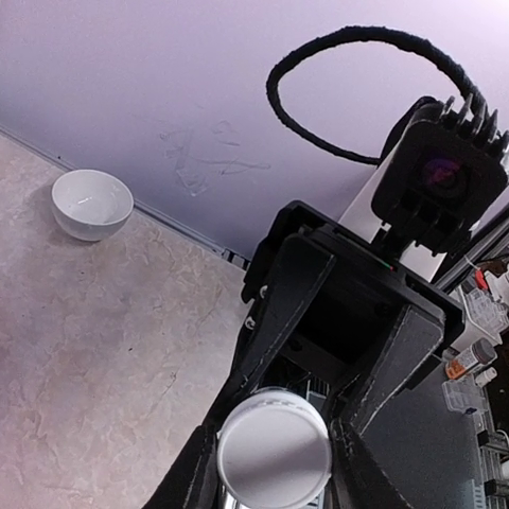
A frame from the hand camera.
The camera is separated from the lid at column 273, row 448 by 8 cm.
